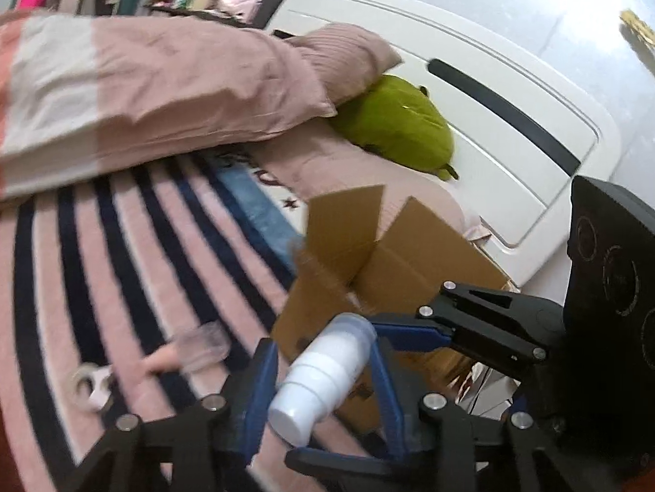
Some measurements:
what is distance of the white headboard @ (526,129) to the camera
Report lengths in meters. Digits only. 0.598
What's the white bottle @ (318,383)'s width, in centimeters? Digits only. 2.4
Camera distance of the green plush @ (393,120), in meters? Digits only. 0.643
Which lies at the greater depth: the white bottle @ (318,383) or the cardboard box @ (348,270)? cardboard box
